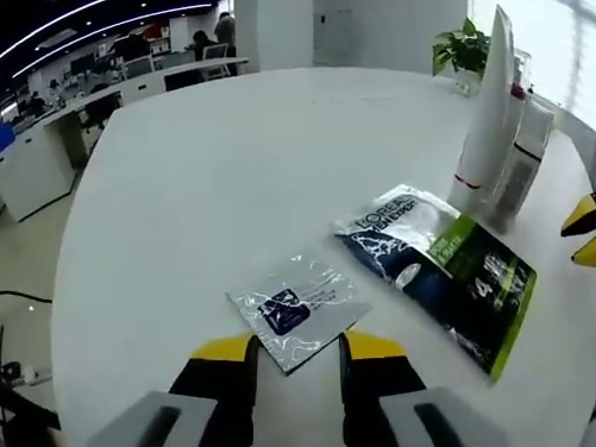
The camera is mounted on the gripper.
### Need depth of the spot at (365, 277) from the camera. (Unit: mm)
149 mm

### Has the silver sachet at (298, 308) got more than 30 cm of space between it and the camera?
No

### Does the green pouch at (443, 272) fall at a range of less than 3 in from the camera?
No

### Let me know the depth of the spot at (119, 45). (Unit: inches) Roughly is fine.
98 in

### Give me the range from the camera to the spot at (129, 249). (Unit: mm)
163 mm

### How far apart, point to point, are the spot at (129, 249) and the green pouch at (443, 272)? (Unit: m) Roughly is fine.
0.23 m

